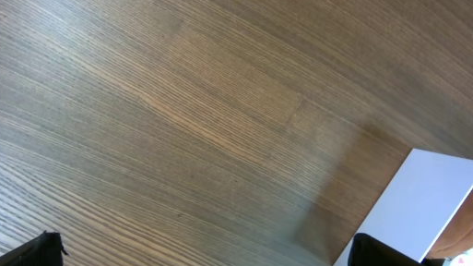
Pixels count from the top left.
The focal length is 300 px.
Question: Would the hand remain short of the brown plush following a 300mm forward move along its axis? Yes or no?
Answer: no

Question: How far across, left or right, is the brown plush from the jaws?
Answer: right by 274mm

